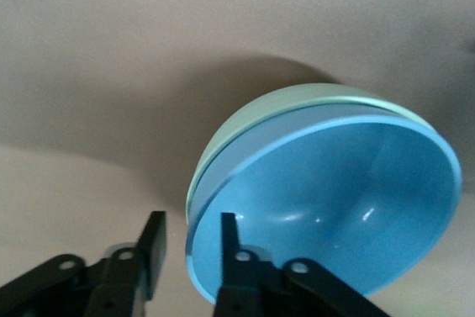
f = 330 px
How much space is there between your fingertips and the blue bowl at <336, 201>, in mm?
102mm.

